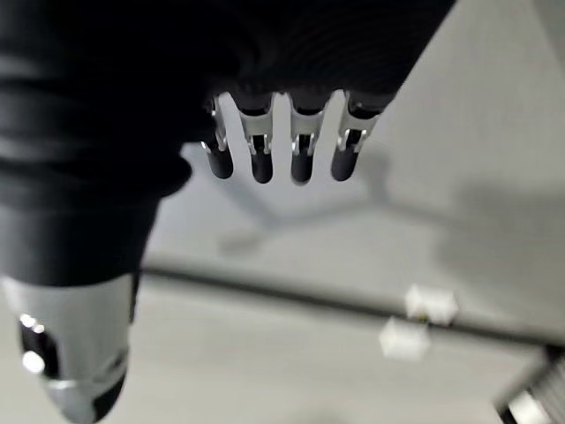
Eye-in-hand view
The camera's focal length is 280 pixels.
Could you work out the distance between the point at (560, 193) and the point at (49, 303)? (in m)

0.620

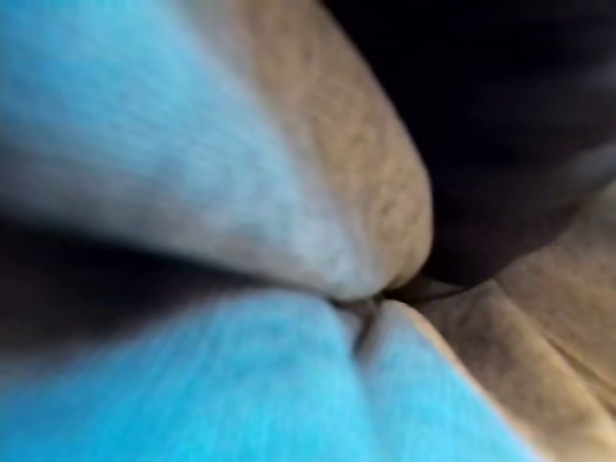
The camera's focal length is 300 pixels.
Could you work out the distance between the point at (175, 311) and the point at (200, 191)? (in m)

0.021

